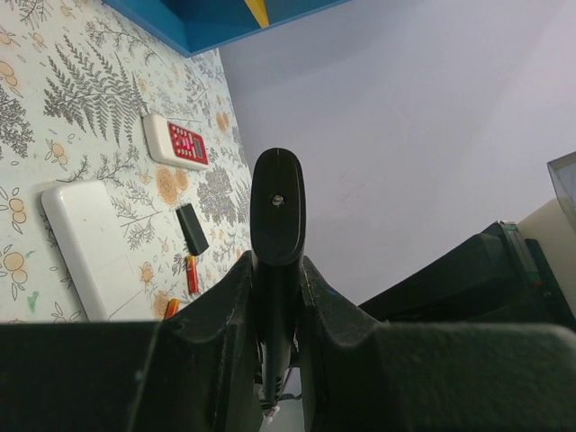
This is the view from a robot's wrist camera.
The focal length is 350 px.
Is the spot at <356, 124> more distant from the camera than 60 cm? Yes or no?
yes
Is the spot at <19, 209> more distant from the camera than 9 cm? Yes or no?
yes
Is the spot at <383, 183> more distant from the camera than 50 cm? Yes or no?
yes
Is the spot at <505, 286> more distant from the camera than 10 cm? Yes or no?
yes
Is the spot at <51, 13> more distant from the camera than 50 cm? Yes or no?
no
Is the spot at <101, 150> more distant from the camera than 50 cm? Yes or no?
no
